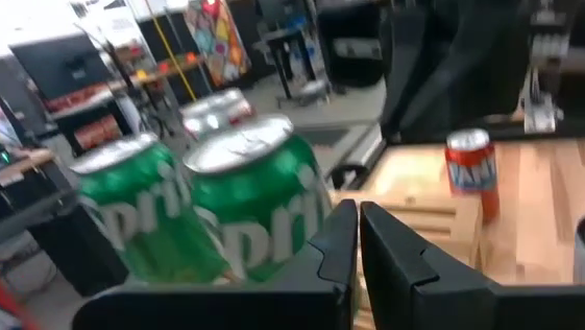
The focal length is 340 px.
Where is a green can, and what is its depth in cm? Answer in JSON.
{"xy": [260, 197], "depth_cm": 14.8}
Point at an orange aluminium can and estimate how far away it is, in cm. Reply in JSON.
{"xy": [468, 150], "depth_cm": 44.0}
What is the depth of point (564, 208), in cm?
46.2
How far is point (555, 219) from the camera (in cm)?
44.9
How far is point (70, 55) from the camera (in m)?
2.65
